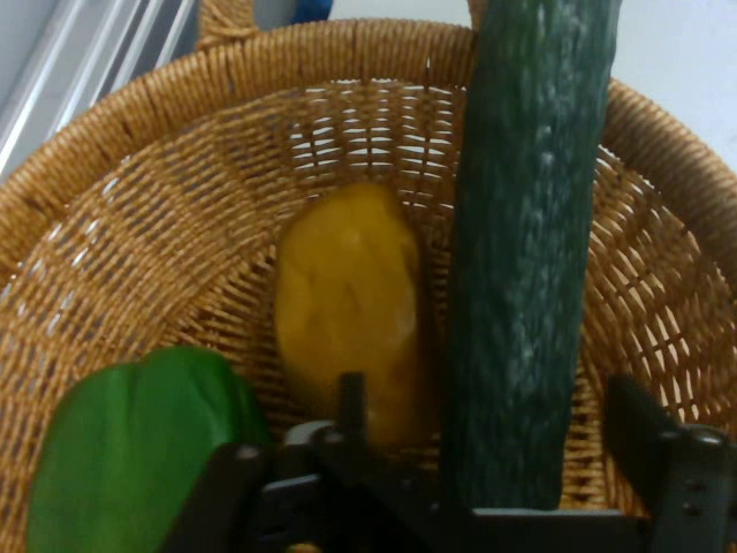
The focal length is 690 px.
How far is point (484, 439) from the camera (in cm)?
17.8
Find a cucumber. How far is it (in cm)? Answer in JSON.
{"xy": [525, 264], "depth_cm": 17.9}
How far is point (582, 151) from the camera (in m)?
0.184
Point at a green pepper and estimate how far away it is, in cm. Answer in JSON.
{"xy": [138, 449], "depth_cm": 19.6}
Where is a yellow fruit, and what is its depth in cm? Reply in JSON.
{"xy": [347, 304], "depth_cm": 21.9}
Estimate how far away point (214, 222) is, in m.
0.278
